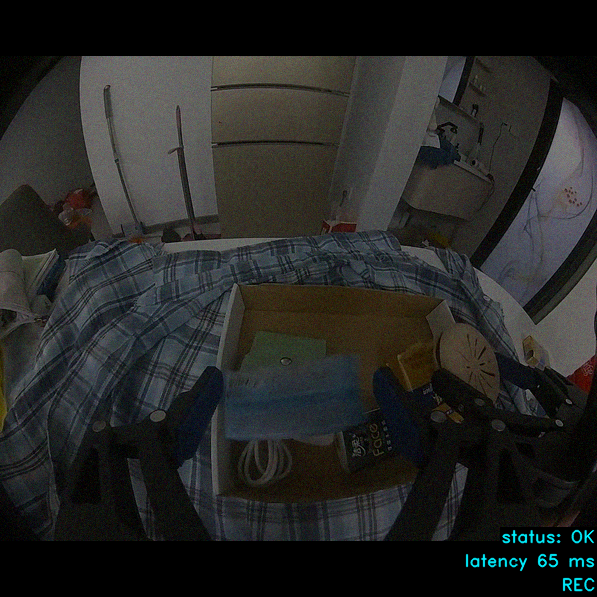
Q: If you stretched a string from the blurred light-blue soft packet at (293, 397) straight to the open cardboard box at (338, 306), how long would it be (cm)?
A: 14.7
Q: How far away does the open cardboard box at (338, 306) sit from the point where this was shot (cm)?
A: 24.2
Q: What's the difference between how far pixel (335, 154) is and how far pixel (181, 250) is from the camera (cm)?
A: 53.2
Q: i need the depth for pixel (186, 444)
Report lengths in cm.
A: 6.5
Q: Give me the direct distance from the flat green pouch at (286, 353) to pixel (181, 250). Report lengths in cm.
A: 21.2
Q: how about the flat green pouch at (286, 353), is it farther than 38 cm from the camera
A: No.
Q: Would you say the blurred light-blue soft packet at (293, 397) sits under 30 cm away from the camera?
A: Yes.
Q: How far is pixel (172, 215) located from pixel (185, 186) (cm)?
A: 53.1
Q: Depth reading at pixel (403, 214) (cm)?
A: 169.7
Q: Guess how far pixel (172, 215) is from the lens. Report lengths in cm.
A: 135.5
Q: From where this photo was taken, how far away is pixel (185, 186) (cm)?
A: 93.8
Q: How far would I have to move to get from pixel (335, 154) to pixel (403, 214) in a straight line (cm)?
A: 115.7
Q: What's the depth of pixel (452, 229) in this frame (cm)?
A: 174.5
